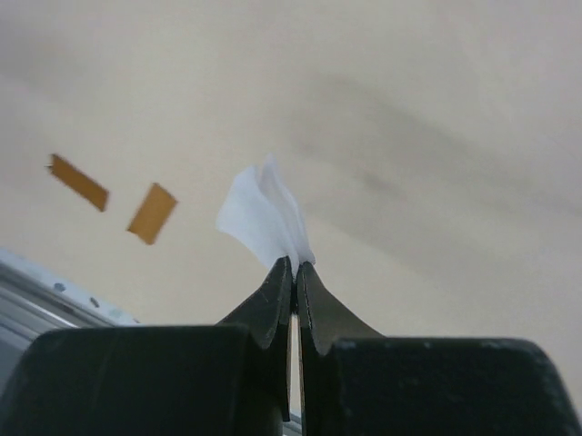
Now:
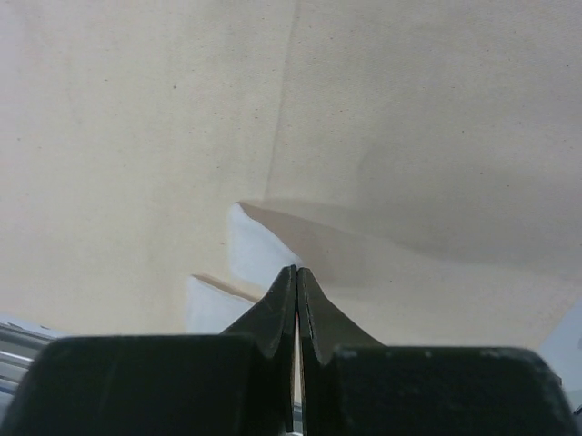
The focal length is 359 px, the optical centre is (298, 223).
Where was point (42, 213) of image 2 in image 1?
hidden
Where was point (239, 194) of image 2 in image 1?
hidden
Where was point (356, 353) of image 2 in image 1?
on the gripper
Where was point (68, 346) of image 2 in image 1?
on the gripper
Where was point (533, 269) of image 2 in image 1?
out of view
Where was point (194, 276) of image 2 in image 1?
hidden
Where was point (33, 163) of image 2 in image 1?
hidden
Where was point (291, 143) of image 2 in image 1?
hidden
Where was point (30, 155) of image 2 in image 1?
hidden
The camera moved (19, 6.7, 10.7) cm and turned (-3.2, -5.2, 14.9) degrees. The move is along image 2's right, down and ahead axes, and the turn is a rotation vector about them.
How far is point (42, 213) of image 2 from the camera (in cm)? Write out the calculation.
Match in image 1: hidden, so can't triangulate
Depth ~ 21.6 cm
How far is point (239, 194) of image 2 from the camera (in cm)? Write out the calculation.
Match in image 1: hidden, so can't triangulate
Depth ~ 18.2 cm
